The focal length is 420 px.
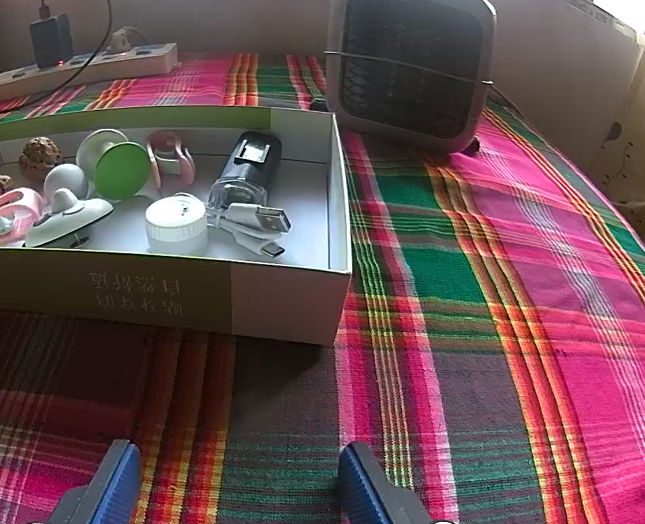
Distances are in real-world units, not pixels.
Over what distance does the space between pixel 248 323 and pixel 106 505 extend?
82mm

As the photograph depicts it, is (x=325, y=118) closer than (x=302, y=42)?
Yes

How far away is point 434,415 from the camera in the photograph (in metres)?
0.14

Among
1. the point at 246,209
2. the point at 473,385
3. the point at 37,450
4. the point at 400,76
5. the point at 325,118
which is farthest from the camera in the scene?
the point at 400,76

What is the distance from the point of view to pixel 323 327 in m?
0.14

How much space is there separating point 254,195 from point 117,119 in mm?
119

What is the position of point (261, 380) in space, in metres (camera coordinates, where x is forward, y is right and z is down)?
(0.138, -0.021, 0.040)

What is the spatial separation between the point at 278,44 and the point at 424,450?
1.856ft

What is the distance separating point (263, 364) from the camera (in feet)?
0.47

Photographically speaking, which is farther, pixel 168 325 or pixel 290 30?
pixel 290 30

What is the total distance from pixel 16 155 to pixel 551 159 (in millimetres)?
471

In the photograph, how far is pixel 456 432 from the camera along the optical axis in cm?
13.3

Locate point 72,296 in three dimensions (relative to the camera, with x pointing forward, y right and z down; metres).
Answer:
(0.135, -0.091, 0.010)

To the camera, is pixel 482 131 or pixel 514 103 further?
pixel 514 103

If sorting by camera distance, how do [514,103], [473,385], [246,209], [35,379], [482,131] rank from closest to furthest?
1. [35,379]
2. [473,385]
3. [246,209]
4. [482,131]
5. [514,103]

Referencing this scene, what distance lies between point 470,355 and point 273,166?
135 mm

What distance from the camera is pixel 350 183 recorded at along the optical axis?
25.1 cm

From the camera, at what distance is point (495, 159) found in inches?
13.09

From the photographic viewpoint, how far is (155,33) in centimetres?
51.5

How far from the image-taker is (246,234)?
185 millimetres

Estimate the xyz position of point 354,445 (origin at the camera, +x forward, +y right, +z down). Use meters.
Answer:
(0.108, 0.010, 0.049)

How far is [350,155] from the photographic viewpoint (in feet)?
0.92

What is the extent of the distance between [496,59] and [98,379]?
65.6 centimetres
